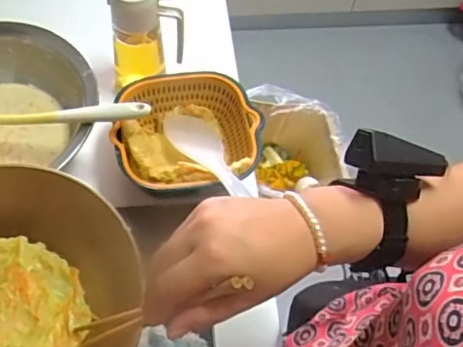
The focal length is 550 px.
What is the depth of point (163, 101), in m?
0.679
